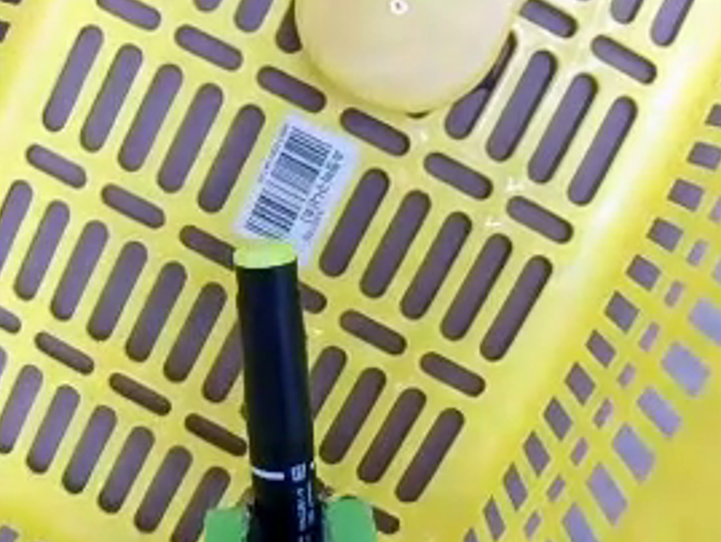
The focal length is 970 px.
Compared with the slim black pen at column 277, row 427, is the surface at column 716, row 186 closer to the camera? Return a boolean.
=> false
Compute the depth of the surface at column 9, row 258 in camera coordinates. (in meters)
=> about 0.296 m
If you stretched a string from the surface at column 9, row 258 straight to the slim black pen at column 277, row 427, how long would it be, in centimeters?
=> about 19.1 cm
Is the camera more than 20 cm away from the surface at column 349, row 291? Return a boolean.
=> true
